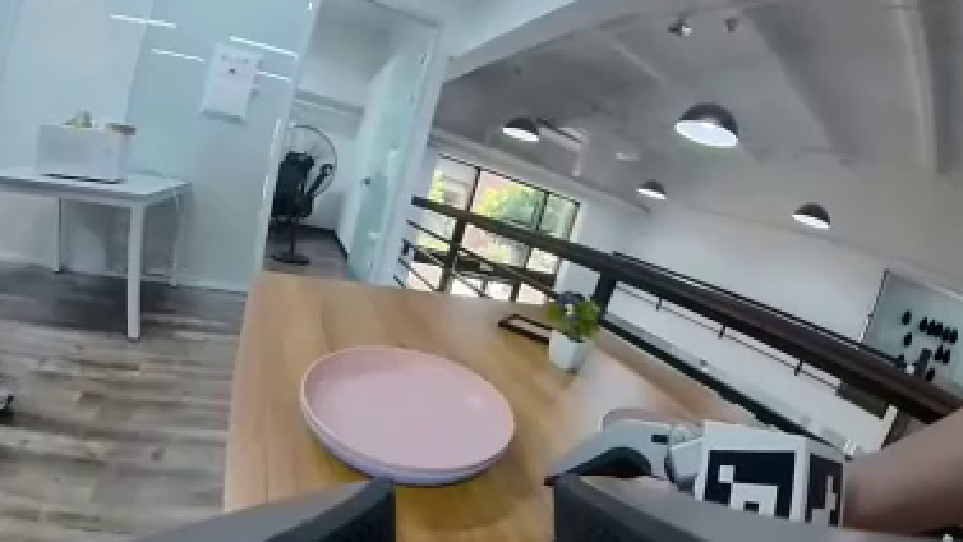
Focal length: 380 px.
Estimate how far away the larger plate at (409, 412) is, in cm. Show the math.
Actual span ≈ 24.3 cm
Opposite edges: (303, 382), (507, 450)
Span in the image = sqrt((507 - 303)^2 + (450 - 382)^2) = 215 px
Distance = focal length * actual span / span in the image = 380 * 24.3 / 215 = 42.9 cm
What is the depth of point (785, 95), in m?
3.27
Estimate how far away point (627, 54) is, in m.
3.75
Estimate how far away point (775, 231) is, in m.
4.91
